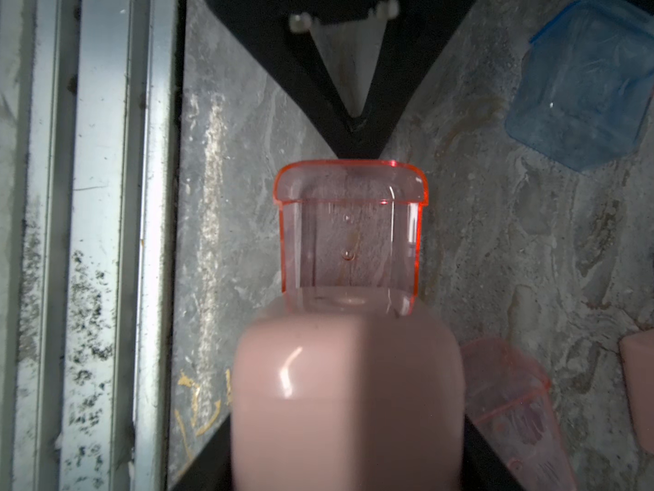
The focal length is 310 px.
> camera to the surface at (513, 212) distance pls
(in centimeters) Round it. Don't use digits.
fifteen centimetres
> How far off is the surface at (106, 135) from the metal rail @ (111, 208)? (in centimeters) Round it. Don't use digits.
three centimetres
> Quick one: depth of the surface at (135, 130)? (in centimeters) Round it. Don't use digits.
fourteen centimetres
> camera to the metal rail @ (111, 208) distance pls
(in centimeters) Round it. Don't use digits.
fourteen centimetres
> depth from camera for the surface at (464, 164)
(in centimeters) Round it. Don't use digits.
fifteen centimetres
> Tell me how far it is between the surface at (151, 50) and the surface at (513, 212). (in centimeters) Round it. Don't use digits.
eighteen centimetres
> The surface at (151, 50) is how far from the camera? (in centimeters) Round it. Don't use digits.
fourteen centimetres
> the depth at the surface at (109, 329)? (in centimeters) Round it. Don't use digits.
fourteen centimetres
